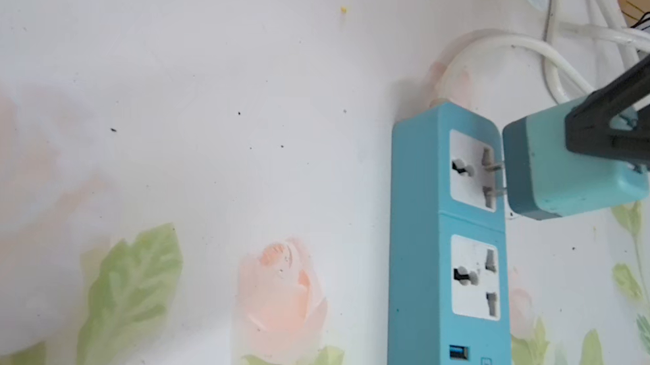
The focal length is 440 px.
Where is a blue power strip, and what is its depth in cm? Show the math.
Location: (449, 351)
Edges: (389, 288), (507, 288)
Apparent size = 507 − 389 = 118 px
True size ≈ 5.7 cm
Distance from the camera = focal length × true size / apparent size = 440 × 5.7 / 118 = 21.3 cm
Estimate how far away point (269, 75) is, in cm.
20.9
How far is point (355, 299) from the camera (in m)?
0.209
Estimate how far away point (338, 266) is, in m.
0.208
